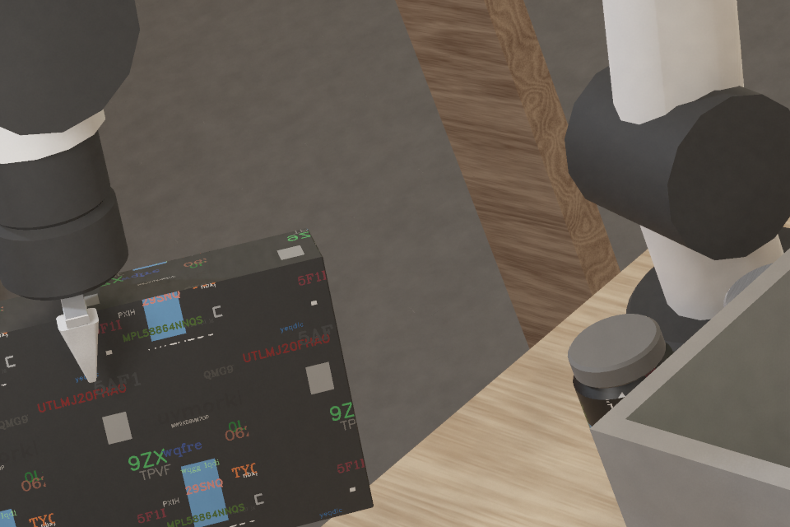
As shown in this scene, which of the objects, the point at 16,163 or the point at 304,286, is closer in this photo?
the point at 16,163

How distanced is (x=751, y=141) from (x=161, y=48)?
3479 mm

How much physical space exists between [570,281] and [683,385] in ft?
5.57

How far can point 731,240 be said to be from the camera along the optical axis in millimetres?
1611

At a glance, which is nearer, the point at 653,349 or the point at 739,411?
the point at 739,411

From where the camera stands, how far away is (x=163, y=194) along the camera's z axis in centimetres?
443.3

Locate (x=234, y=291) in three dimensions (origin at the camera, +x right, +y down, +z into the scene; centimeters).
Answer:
(-9.2, 1.6, 145.8)

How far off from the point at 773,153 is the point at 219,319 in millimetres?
383

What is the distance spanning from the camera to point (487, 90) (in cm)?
288.2

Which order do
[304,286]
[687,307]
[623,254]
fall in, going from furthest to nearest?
[623,254] → [687,307] → [304,286]

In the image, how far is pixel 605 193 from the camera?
1.65 m

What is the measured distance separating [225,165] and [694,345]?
3184mm

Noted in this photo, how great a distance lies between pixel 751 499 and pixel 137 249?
3.15 m

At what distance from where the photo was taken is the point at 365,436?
355.8 cm

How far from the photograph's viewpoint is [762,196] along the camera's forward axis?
161.3 centimetres

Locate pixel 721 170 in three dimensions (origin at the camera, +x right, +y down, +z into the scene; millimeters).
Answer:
(203, -58, 1591)

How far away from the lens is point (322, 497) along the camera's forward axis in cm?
151.0

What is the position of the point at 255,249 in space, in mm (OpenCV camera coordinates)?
(-82, -8, 1495)

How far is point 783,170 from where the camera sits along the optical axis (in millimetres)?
1616

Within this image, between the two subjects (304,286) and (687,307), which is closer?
(304,286)

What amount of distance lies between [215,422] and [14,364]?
0.400 ft

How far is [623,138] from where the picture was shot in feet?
5.30

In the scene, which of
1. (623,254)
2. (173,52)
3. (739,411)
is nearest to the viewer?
(739,411)
